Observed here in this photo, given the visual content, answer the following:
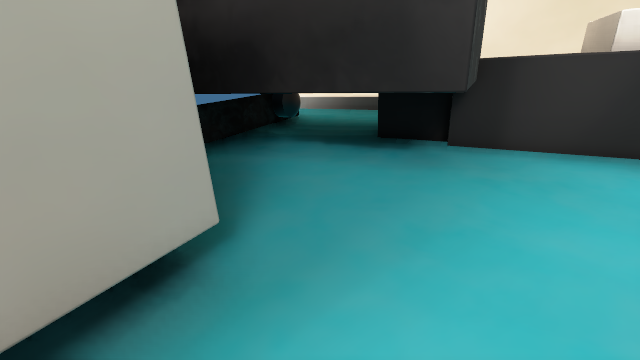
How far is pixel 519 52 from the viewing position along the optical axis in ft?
3.04

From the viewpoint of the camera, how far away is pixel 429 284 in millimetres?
148

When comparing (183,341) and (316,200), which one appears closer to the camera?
(183,341)

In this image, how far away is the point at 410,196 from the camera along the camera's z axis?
0.24 m

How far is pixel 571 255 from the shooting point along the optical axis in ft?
0.54

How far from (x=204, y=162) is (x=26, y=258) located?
0.07m

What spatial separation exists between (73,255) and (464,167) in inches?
12.15

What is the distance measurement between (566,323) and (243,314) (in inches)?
5.40

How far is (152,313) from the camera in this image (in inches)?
5.49

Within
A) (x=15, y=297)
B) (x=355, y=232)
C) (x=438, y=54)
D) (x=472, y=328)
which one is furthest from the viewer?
(x=438, y=54)

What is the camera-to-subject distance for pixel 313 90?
0.993ft

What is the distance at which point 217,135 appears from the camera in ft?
1.58

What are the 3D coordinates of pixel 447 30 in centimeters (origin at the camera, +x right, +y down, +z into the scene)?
(9.8, -11.5, 22.9)

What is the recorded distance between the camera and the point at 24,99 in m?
0.09

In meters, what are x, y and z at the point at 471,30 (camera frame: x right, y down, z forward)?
(0.113, -0.112, 0.222)

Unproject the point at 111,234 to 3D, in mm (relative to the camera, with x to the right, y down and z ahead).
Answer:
(-79, 21, 112)

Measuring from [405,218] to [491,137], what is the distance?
217 mm

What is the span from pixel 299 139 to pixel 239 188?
195mm

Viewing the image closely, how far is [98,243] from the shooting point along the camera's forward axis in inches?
4.27

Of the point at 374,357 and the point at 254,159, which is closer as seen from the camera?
the point at 374,357

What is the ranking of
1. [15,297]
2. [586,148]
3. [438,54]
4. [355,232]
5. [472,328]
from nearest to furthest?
[15,297], [472,328], [355,232], [438,54], [586,148]

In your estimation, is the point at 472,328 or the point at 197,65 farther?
the point at 197,65
